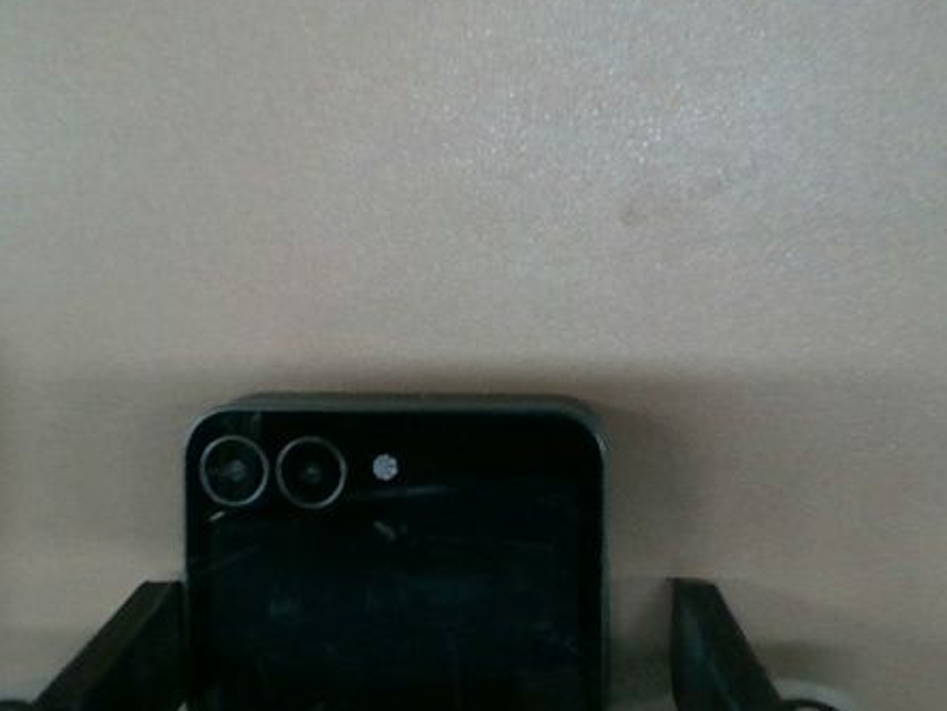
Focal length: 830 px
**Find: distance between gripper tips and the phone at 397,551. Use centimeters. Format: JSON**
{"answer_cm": 3.9}

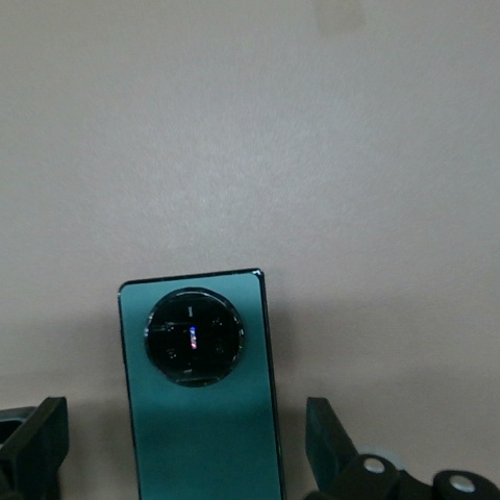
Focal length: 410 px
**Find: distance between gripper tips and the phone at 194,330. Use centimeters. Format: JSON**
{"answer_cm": 3.1}

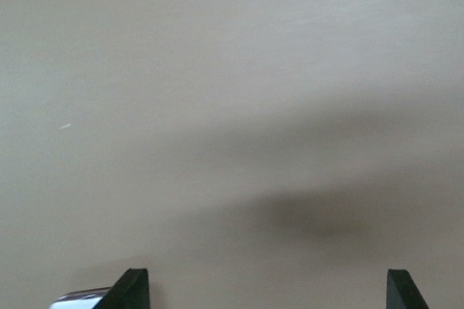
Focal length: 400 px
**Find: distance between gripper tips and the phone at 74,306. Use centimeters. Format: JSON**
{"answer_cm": 24.7}

